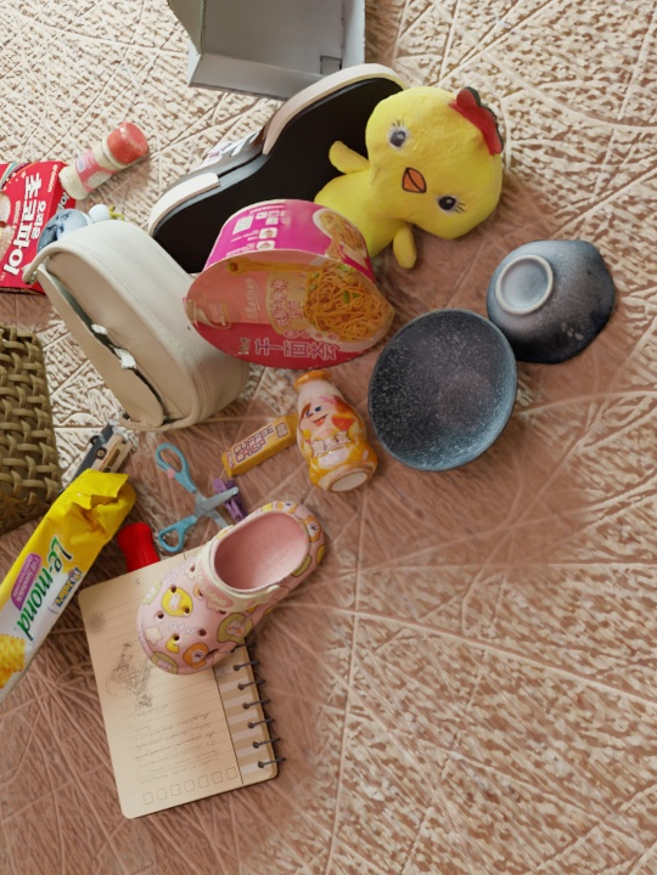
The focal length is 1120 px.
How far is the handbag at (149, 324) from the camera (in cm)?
108.7
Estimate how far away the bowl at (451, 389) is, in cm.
93.1
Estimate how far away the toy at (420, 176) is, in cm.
97.9
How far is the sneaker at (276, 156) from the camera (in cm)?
108.3
